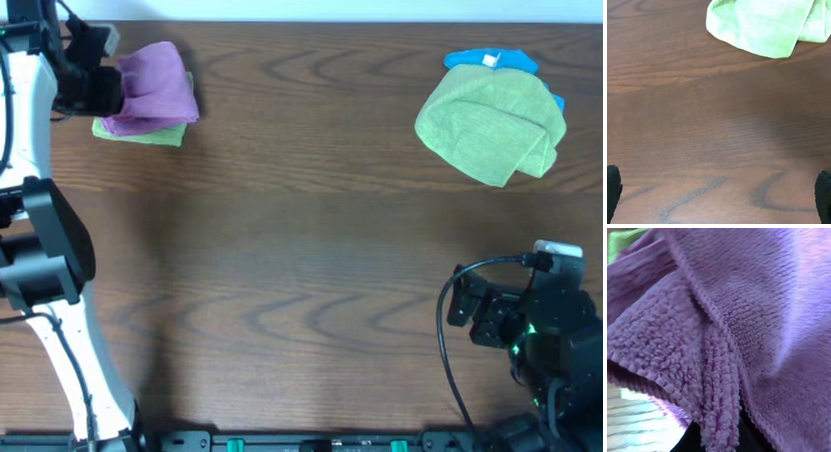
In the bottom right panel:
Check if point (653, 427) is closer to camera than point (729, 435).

no

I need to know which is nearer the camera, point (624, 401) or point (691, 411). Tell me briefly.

Between point (691, 411) and point (624, 401), the nearer to the camera turns out to be point (691, 411).

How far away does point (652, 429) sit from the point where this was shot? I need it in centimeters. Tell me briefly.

The estimated depth of point (652, 429) from the camera is 19.2 cm.

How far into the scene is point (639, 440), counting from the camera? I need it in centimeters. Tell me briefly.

Point (639, 440) is at a depth of 19.0 cm.

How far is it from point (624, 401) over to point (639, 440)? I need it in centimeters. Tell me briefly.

The 3D distance between point (624, 401) and point (639, 440) comes to 4.0 cm.

